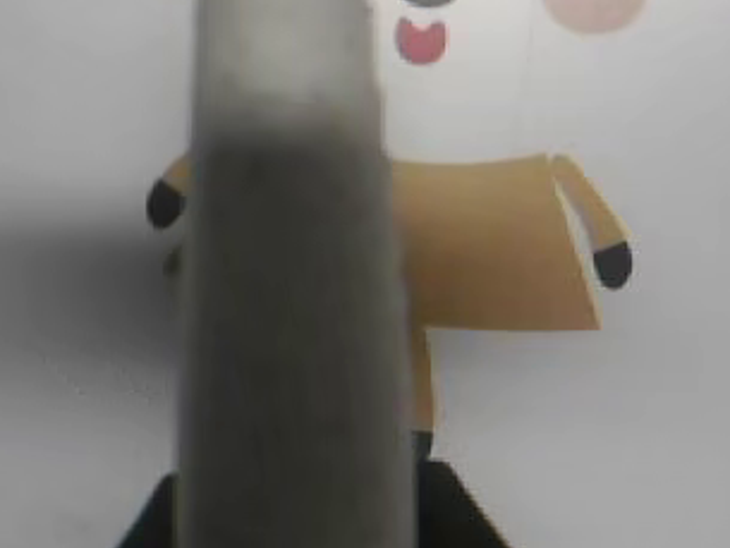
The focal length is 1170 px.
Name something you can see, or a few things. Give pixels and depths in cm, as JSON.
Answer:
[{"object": "handle", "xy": [281, 226], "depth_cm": 8.5}]

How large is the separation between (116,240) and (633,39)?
0.076 metres

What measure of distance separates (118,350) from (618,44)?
0.082 meters

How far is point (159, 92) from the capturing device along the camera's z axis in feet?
0.532

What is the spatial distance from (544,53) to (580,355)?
42mm

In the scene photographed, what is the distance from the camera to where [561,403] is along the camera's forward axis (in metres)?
0.169

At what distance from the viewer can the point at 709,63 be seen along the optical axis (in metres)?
0.161

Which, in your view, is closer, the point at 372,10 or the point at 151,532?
the point at 151,532

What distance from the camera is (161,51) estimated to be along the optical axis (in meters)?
0.161

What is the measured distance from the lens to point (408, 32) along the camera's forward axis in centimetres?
16.0

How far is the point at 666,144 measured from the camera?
0.163m

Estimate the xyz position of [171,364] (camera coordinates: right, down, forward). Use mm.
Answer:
(-28, 13, 169)

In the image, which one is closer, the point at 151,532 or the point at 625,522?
the point at 151,532

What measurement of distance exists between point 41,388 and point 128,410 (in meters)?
0.013

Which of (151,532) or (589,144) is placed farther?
(589,144)

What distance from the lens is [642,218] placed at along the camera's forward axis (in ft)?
0.540

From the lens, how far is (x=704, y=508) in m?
0.172

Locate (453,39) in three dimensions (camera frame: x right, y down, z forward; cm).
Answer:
(1.2, -3.2, 16.1)
